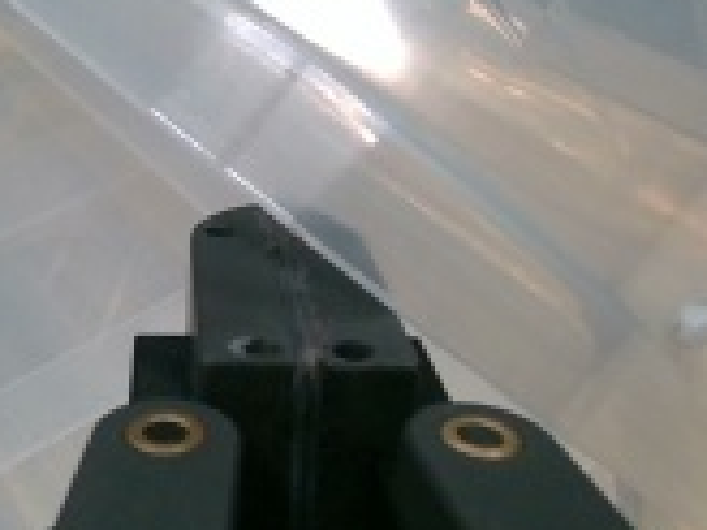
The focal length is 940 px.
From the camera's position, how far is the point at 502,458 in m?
0.070

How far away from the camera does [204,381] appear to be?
0.076 metres

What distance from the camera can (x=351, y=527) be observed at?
3.11 inches

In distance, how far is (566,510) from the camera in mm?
65

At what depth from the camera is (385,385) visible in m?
0.077

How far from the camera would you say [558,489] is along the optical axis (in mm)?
67

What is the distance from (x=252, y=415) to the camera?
0.252 ft

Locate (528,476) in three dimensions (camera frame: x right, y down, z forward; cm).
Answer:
(1.1, 1.4, 6.8)

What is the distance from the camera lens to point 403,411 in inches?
3.05

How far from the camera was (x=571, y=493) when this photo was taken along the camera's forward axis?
0.221 ft
